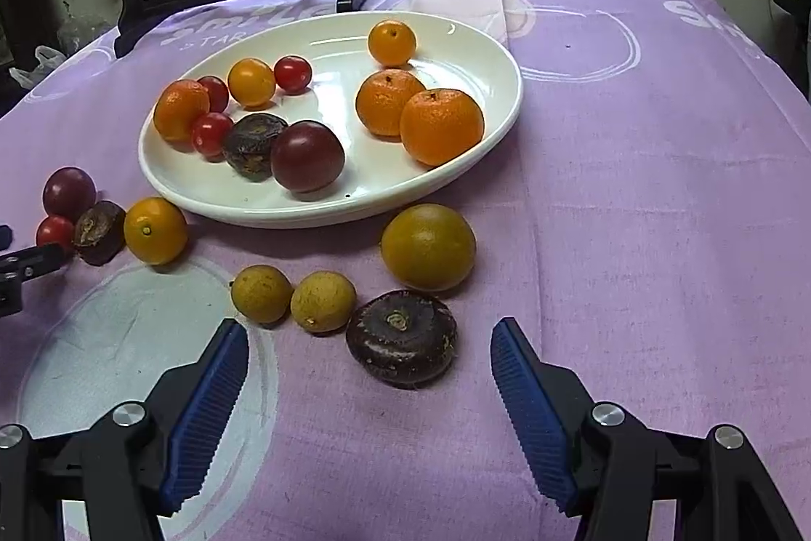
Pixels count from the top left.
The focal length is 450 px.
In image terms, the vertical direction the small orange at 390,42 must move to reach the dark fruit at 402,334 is down.
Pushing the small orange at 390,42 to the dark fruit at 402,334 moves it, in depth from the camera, closer
